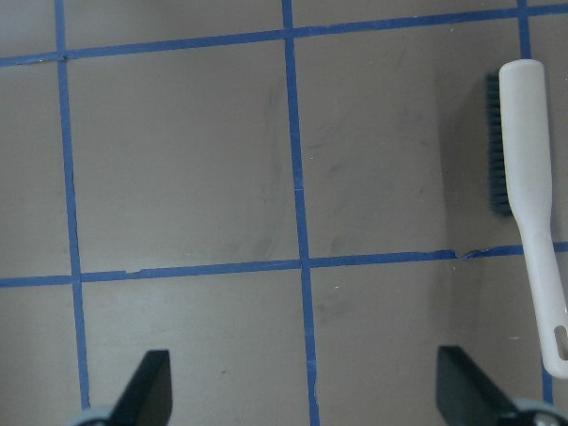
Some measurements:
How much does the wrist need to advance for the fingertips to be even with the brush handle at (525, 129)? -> 23.8 centimetres forward.
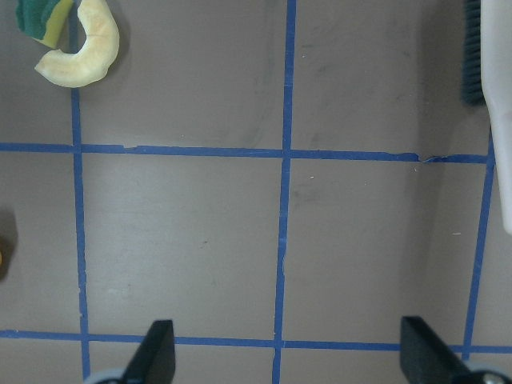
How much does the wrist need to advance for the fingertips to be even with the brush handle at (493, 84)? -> 21.9 centimetres forward.
